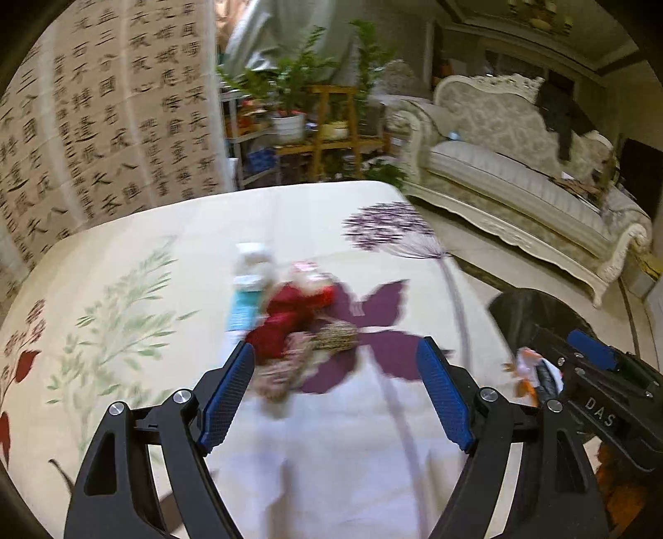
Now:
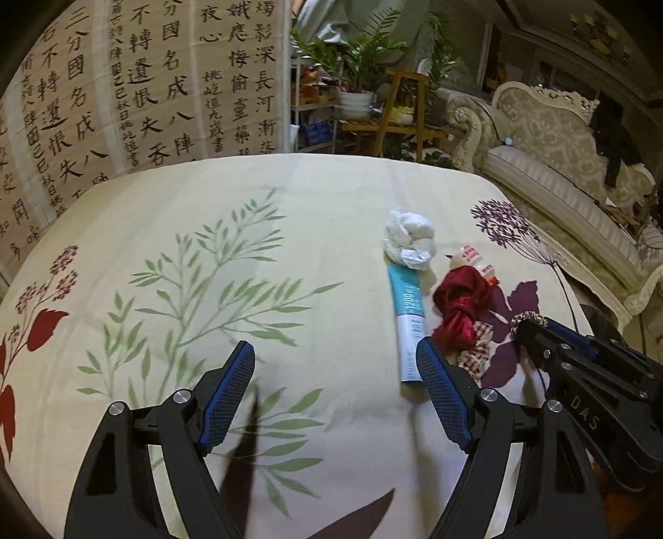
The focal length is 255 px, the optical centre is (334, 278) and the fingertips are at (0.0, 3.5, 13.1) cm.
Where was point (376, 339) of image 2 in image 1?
[218, 350]
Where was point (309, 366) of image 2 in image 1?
[167, 373]
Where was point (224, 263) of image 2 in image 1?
[130, 304]
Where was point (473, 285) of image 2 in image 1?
[293, 299]
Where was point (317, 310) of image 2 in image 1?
[179, 332]
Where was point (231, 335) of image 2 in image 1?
[127, 355]
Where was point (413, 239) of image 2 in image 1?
[249, 265]
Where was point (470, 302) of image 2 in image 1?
[288, 315]
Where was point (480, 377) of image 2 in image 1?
[298, 384]
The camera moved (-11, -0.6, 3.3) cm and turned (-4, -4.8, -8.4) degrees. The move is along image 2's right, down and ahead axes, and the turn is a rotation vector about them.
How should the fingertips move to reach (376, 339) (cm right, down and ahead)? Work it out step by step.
Match in image 1: (218, 350)
Lens distortion: too large to triangulate
Estimated depth ≈ 15.0 cm
Right of the camera = (x - centre x) · depth / focal length = (376 - 334) · 15.0 / 255 = 2.5 cm
Down from the camera = (y - centre y) · depth / focal length = (339 - 278) · 15.0 / 255 = 3.6 cm
Offset = (right, down, depth) - fingertips = (2.5, 3.6, 15.0) - (0.0, 3.5, 13.1) = (2.5, 0.1, 1.9) cm
Would closing now pinch that exact spot? no
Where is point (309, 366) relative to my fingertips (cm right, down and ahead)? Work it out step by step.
Match in image 1: (167, 373)
Lens distortion: too large to triangulate
Estimated depth ≈ 13.6 cm
Right of the camera ≈ -1.4 cm
Down from the camera ≈ 4.9 cm
Offset = (right, down, depth) - fingertips = (-1.4, 4.9, 13.6) - (0.0, 3.5, 13.1) = (-1.4, 1.4, 0.5) cm
Would closing now pinch that exact spot? maybe
